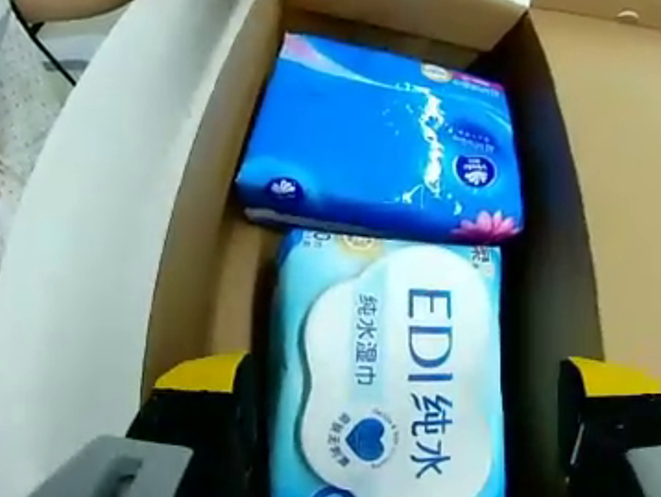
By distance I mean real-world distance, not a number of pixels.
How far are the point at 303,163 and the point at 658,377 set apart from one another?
0.176 metres

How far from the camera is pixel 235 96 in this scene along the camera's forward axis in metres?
0.170

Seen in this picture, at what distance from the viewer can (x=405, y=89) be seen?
183 millimetres

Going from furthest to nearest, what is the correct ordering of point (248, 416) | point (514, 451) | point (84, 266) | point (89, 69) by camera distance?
point (89, 69) → point (84, 266) → point (514, 451) → point (248, 416)

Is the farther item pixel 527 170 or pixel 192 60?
pixel 192 60

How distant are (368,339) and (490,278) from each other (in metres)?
0.061

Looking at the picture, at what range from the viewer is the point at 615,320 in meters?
0.118

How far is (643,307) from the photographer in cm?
11.7

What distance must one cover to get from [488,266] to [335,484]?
112 millimetres

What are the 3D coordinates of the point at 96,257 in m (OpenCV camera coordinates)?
(-0.138, 0.011, 0.199)

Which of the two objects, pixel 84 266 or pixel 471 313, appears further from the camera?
pixel 84 266

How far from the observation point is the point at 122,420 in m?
0.173

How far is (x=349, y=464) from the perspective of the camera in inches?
4.94

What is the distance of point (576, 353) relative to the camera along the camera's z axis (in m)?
0.130

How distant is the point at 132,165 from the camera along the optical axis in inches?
8.66

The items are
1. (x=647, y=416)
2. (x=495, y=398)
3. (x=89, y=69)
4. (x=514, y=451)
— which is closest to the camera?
(x=647, y=416)

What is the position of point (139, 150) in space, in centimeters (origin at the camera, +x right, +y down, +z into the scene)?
(-12.5, -5.7, 22.3)

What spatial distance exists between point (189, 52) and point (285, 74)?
0.126 meters

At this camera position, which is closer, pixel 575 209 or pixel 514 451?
pixel 575 209

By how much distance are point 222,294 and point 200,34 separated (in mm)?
201

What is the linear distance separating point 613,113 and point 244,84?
18.9cm

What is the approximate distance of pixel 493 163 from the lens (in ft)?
0.573

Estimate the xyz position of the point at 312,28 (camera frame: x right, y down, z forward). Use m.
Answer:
(-0.015, -0.137, 0.218)
